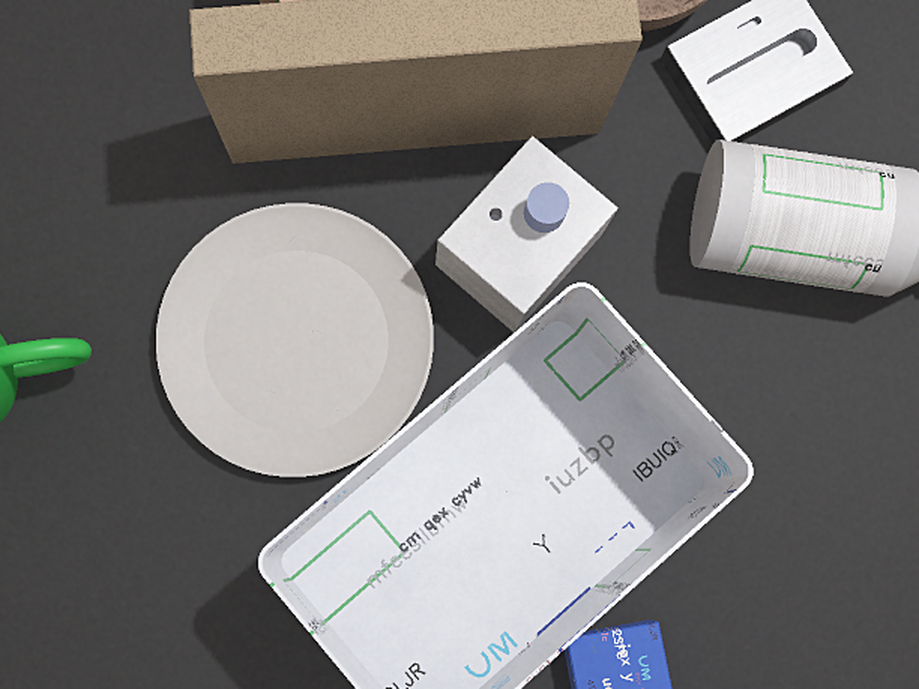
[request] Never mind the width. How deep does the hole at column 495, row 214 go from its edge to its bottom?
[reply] 1.2 centimetres.
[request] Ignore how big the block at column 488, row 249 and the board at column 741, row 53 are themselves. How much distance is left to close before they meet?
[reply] 7.7 centimetres.
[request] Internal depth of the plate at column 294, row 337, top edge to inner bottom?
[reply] 0.9 centimetres.
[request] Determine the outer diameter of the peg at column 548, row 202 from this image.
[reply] 2.0 centimetres.
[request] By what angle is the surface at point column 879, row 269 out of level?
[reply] 54°.
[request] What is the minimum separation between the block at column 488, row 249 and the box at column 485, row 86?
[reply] 1.5 centimetres.
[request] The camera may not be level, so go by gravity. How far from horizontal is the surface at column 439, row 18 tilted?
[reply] 0°.
